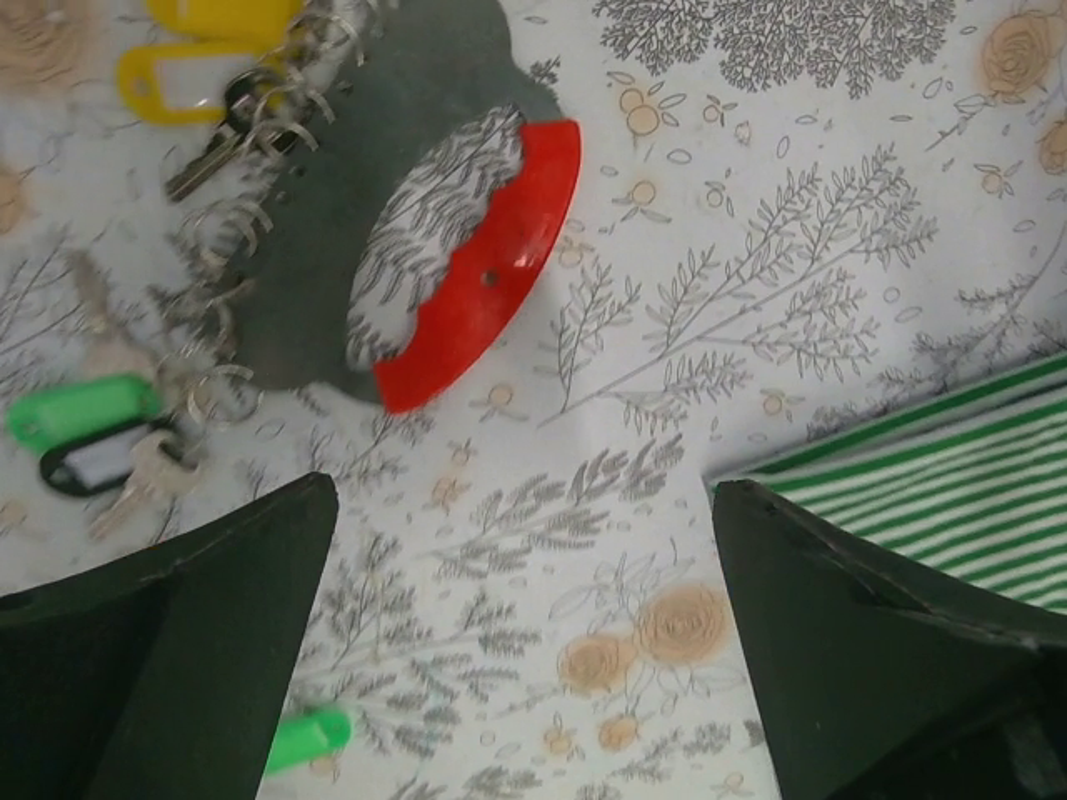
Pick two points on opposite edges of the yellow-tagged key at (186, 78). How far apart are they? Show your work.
Real span ≈ 2.3 cm
Edge pixels: (186, 44), (186, 122)
Apparent span = 122 - 44 = 78 px
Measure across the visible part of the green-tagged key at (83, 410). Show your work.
Real span ≈ 1.8 cm
Edge pixels: (75, 383), (91, 434)
Apparent span = √((91 - 75)² + (434 - 383)²) = 53 px
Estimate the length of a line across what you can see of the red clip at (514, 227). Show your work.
Real span ≈ 11.6 cm
Edge pixels: (400, 412), (578, 125)
Apparent span = √((578 - 400)² + (412 - 125)²) = 338 px
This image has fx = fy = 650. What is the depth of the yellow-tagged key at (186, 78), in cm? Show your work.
Distance from the camera = focal length × real span / apparent span = 650 × 2.3 / 78 = 19.2 cm
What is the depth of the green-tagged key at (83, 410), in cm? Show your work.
Distance from the camera = focal length × real span / apparent span = 650 × 1.8 / 53 = 22.1 cm
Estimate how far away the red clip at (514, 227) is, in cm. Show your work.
Distance from the camera = focal length × real span / apparent span = 650 × 11.6 / 338 = 22.3 cm
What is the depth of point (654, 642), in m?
0.275
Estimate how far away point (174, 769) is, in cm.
8.5
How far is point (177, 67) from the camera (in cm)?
19.9
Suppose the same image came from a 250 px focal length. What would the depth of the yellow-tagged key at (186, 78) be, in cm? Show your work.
Distance from the camera = focal length × real span / apparent span = 250 × 2.3 / 78 = 7.4 cm
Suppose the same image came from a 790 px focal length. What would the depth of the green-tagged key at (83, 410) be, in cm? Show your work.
Distance from the camera = focal length × real span / apparent span = 790 × 1.8 / 53 = 26.8 cm
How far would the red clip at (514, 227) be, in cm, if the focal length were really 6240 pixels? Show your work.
Distance from the camera = focal length × real span / apparent span = 6240 × 11.6 / 338 = 214.2 cm
